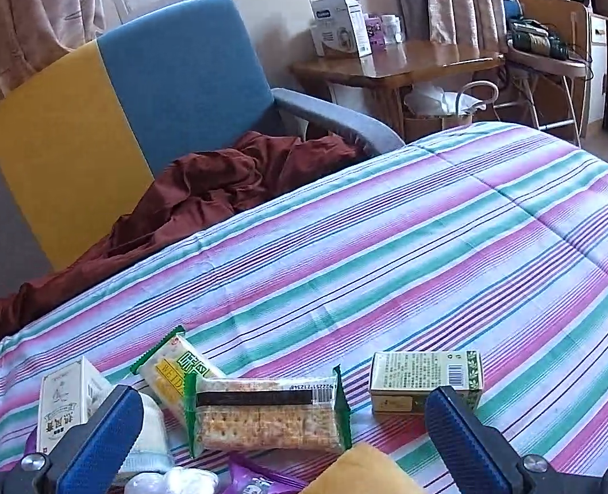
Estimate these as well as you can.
Does point (137, 214) sit beyond the 94 cm mark from the camera? Reply YES or NO.

NO

Report the depth value at point (428, 301). I need it in cm. Answer in a sentence.

From where the picture was taken, point (428, 301) is about 27.7 cm away.

Point (288, 73) is further than point (56, 237) by how much (cm)? Answer in a sentence.

Measured from the camera, point (288, 73) sits behind point (56, 237) by 39.5 cm.

I'd like the distance from the camera to point (434, 19). I need it in cm. Answer in a sentence.

Point (434, 19) has a depth from the camera of 114.5 cm.

Who is nearer to the camera, point (487, 277) or point (465, 413)? Answer in a sentence.

From the camera's viewpoint, the closer of point (487, 277) and point (465, 413) is point (465, 413).

Measure point (434, 19) to point (56, 237), straight line. I need it in cm. Answer in a sentence.

The real-world distance between point (434, 19) and point (56, 237) is approximately 153.5 cm.

